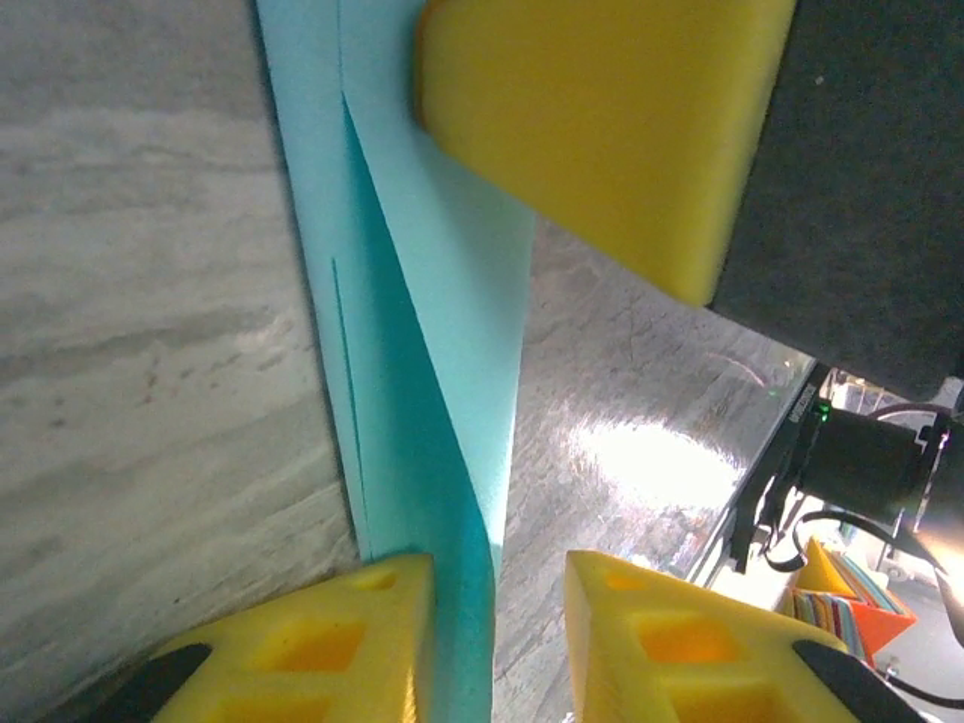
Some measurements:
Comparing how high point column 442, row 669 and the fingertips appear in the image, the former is lower.
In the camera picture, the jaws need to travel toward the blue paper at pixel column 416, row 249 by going up.
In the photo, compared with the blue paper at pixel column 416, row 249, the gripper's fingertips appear lower.
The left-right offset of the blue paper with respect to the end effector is 0.011 meters left.
